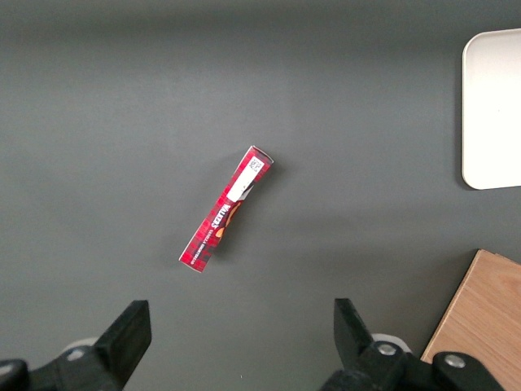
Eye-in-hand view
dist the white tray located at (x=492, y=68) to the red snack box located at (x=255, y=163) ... 44.1 centimetres
